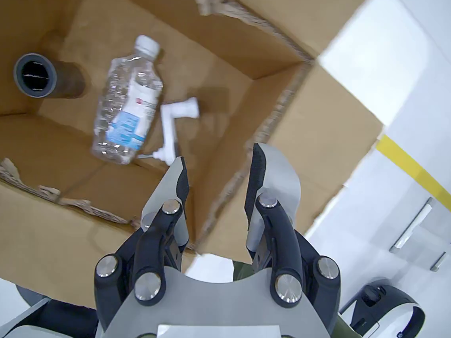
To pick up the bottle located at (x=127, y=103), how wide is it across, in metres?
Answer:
0.077 metres wide.
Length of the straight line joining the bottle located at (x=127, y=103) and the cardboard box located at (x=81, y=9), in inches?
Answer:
Just about 6.0 inches.
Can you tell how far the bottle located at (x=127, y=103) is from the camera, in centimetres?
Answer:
The depth is 26.1 centimetres.
